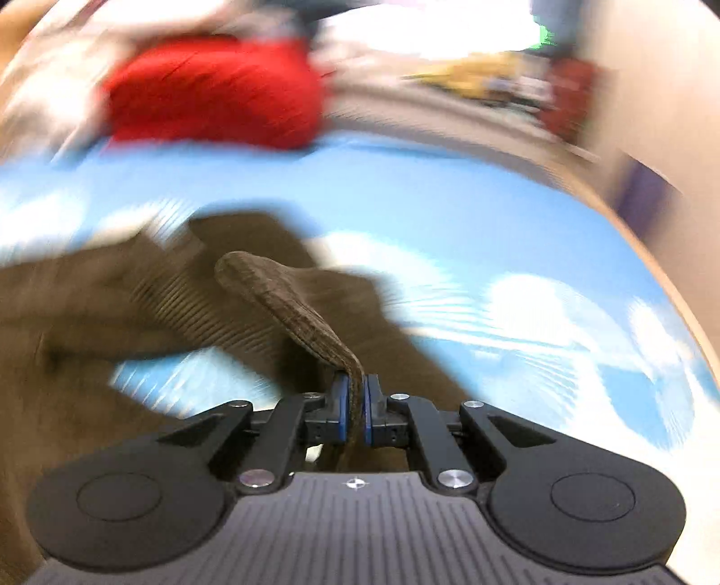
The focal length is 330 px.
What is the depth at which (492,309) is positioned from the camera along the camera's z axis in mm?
411

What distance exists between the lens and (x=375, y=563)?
0.124 ft

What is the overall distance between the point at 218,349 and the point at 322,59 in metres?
1.189

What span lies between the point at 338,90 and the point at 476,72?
576 mm

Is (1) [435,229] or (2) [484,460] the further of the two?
(1) [435,229]

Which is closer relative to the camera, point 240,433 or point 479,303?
point 240,433

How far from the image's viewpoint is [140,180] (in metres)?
0.544

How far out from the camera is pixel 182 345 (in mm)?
287

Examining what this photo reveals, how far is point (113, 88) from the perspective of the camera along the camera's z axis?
0.526 metres

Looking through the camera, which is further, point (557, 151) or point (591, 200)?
point (557, 151)

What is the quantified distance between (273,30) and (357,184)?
530mm

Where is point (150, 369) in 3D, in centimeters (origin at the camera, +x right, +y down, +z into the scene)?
(-19.6, 6.2, 27.3)

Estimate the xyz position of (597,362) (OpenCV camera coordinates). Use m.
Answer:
(0.323, 0.079, 0.362)

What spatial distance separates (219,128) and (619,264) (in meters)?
0.957

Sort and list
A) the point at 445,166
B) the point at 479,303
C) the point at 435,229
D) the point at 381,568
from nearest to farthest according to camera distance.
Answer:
1. the point at 381,568
2. the point at 479,303
3. the point at 435,229
4. the point at 445,166

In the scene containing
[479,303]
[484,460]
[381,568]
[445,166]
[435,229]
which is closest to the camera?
[381,568]

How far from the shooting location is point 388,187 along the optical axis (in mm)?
637

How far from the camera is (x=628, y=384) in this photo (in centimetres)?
33.7

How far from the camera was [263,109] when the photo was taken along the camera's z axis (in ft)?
2.011

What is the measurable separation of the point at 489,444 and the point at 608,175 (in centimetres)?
148.0

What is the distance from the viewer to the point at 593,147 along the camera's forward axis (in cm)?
98.4

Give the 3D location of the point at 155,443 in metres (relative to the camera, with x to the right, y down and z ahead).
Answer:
(-0.046, 0.032, 0.062)

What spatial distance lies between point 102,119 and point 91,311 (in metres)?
0.740
